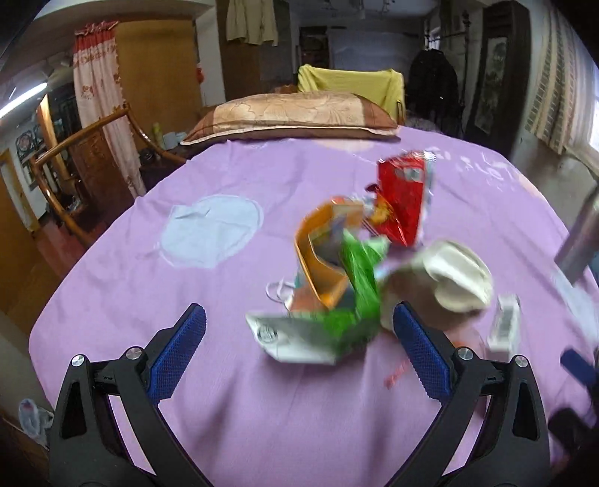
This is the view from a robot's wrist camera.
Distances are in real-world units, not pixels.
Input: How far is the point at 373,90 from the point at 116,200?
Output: 137.4 cm.
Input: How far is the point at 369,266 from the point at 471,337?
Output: 16.3 cm.
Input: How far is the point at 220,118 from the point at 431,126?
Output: 239.6 cm.
